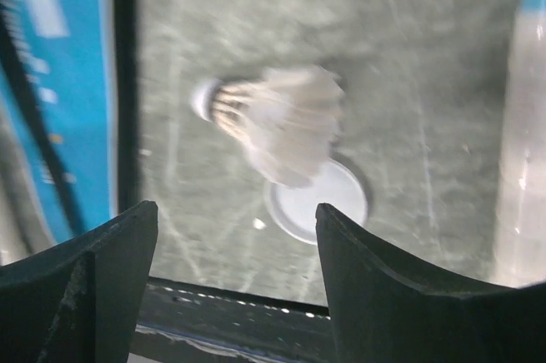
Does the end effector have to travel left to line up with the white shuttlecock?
No.
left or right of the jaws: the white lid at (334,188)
Right.
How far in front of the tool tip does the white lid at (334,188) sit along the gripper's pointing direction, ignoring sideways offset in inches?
Around 2.2 inches.
